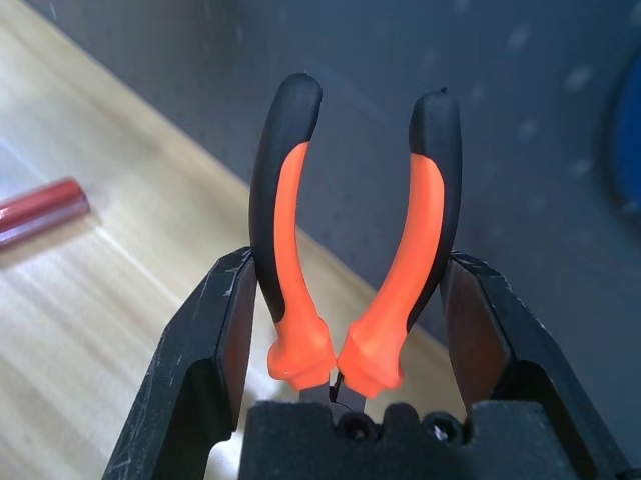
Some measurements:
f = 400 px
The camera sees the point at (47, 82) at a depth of 30.8 cm.
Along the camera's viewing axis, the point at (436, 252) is 11.2 cm out.
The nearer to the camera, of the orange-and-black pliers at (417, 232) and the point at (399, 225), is the orange-and-black pliers at (417, 232).
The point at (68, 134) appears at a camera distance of 29.0 cm.
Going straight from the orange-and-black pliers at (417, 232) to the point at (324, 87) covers 11.9 cm.
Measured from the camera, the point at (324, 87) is 20.1 cm away.
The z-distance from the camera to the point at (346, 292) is 27.7 cm.
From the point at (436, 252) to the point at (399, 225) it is 11.9 cm.
